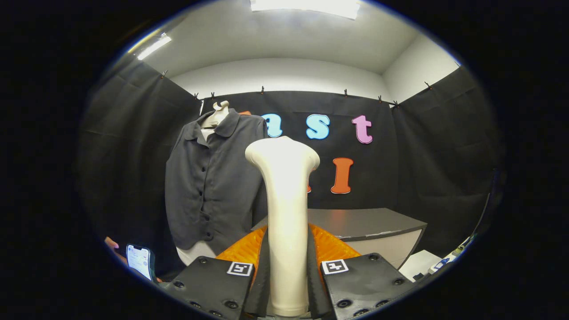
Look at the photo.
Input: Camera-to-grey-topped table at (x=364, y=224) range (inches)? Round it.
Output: 17 inches.
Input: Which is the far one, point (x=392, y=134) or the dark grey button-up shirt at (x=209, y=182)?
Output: Point (x=392, y=134).
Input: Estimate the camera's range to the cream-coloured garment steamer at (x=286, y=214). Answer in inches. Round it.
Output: 5 inches.
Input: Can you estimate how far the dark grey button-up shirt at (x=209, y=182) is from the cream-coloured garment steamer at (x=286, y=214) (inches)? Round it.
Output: 18 inches.
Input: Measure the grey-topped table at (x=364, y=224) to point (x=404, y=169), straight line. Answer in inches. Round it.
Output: 42 inches.
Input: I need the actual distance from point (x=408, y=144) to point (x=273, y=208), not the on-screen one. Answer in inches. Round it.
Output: 59 inches.
